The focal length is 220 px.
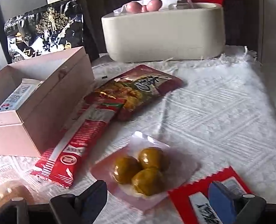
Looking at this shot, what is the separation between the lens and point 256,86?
29.6 cm

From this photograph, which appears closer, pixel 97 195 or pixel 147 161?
pixel 97 195

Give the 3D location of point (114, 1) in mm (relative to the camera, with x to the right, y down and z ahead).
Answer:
(-86, -386, 710)

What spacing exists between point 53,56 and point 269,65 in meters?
0.894

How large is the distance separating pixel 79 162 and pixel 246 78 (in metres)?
0.266

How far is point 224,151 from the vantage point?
0.680 feet

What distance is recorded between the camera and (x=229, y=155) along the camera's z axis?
201 millimetres

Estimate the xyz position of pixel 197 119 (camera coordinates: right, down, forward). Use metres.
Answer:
(0.070, 0.008, 0.257)

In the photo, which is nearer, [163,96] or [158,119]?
[158,119]

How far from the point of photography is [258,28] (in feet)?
2.669

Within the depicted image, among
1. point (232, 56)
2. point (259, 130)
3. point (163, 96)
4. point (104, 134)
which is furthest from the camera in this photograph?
point (232, 56)

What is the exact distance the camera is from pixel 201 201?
0.540ft

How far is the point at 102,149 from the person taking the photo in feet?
0.800

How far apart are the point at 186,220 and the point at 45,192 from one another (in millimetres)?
140

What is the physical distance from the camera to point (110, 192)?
19.1 centimetres

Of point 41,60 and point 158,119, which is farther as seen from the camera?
point 41,60

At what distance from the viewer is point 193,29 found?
37.4cm

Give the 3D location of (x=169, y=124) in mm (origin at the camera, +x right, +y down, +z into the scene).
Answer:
(37, 14, 259)

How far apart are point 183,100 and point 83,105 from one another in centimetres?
13.9

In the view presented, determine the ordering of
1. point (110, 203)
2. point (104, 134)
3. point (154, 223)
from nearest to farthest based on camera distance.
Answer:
point (154, 223) → point (110, 203) → point (104, 134)

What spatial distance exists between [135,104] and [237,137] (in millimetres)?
133

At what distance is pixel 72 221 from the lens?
7.3 cm

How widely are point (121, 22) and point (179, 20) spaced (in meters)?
0.107
